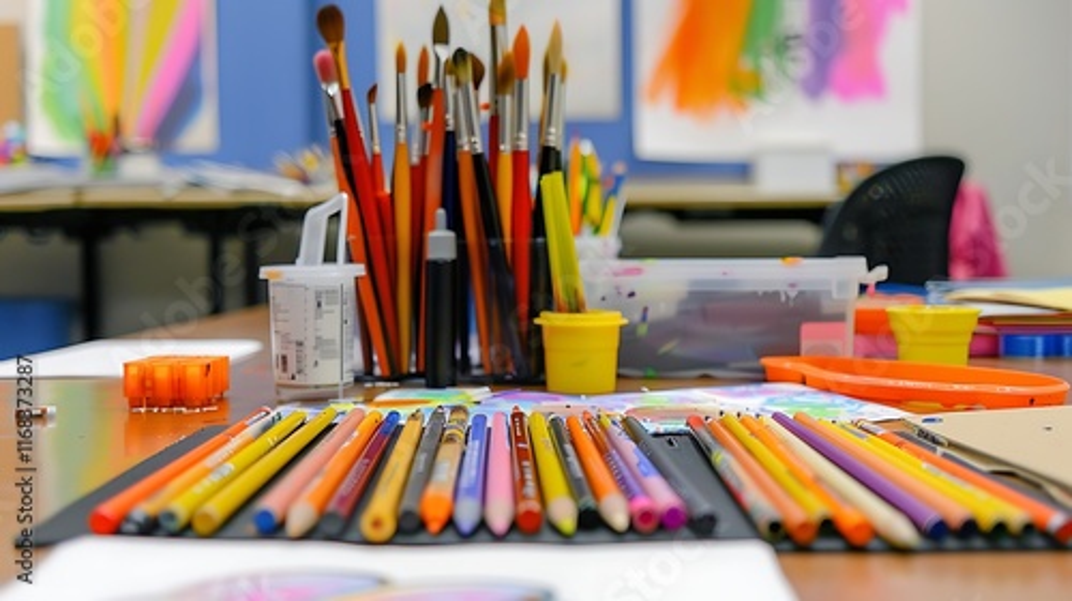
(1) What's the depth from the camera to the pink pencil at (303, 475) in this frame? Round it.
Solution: about 65 cm
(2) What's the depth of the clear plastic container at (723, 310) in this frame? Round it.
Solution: about 110 cm
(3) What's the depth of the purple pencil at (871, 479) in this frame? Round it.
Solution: about 64 cm
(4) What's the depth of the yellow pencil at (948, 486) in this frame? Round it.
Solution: about 63 cm
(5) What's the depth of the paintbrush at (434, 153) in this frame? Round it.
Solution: about 108 cm
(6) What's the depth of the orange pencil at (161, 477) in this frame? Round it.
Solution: about 65 cm
